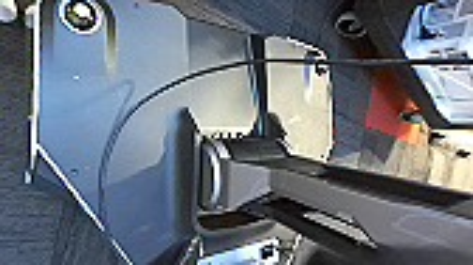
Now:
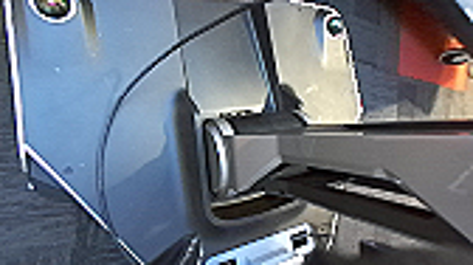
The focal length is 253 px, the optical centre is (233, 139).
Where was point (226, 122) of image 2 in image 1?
[223, 146]
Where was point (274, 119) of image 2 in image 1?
[262, 147]
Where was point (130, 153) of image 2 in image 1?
[132, 161]
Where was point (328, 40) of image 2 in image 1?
[313, 79]
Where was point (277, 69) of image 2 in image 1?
[268, 98]
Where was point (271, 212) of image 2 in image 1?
[245, 227]
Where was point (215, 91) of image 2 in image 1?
[212, 113]
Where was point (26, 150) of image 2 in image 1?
[38, 150]
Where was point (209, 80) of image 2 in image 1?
[209, 102]
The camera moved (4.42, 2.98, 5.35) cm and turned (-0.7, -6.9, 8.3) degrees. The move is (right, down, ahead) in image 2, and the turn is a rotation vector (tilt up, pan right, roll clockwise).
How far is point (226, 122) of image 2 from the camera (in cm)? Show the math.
Match in image 1: (223, 146)
Lens distortion: small
Corrected for the turn = (223, 146) rotated by (0.7, 6.9, -8.3) degrees = (254, 142)
Disparity in x = 254 − 226 = 28 px
Pixels from centre = 254 − 233 = 21 px
Depth = (focal length × move right − pixels from centre × move ahead) / disparity = (253 × 4.42 − 21 × 5.35) / 28 = (1118.26 − 112.35) / 28 = 1005.91 / 28 = 35.9 cm
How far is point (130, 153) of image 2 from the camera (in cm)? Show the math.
Match in image 1: (132, 161)
Lens distortion: small
Corrected for the turn = (132, 161) rotated by (0.7, 6.9, -8.3) degrees = (170, 169)
Disparity in x = 170 − 130 = 40 px
Pixels from centre = 170 − 233 = -63 px
Depth = (focal length × move right − pixels from centre × move ahead) / disparity = (253 × 4.42 − (-63) × 5.35) / 40 = (1118.26 − (-337.05)) / 40 = 1455.31 / 40 = 36.4 cm
